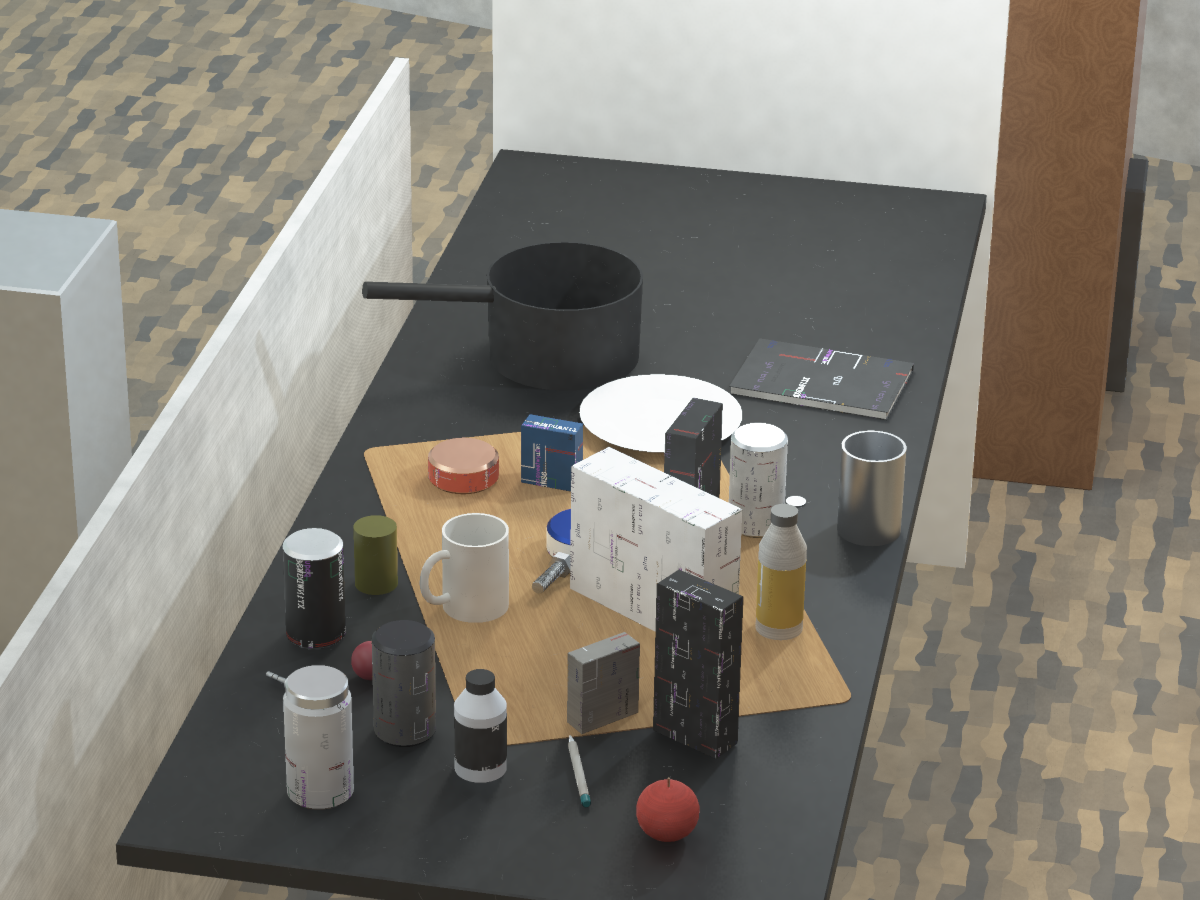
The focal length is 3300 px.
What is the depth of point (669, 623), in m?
3.44
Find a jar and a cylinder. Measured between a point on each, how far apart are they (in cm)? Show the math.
Jar: pixel (318, 737), depth ≈ 333.7 cm
Cylinder: pixel (375, 555), depth ≈ 372.9 cm
Offset in the image plane ≈ 17.4 cm
Depth offset = 372.9 − 333.7 = 39.2 cm
Straight-line distance = √(offset in the image plane² + depth offset²) = √(17.4² + 39.2²) = 42.9 cm
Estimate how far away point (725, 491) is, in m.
3.97
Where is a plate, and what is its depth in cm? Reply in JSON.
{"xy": [650, 409], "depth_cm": 413.8}
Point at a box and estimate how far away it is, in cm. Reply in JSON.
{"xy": [550, 451], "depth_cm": 394.5}
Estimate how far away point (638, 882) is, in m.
3.29
